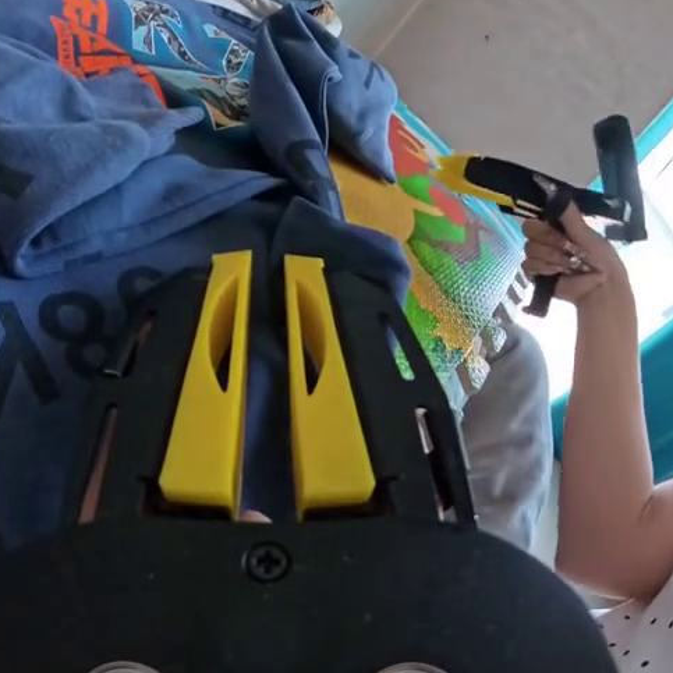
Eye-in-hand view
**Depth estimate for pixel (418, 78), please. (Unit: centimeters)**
154.5 centimeters.

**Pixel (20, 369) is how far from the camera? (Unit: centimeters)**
10.7 centimeters.

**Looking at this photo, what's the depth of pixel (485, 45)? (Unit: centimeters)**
135.3 centimeters.

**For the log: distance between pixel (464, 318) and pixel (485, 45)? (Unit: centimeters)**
167.7 centimeters.

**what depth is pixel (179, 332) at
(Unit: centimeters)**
8.8 centimeters.

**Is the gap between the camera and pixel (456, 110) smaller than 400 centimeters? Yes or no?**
Yes.

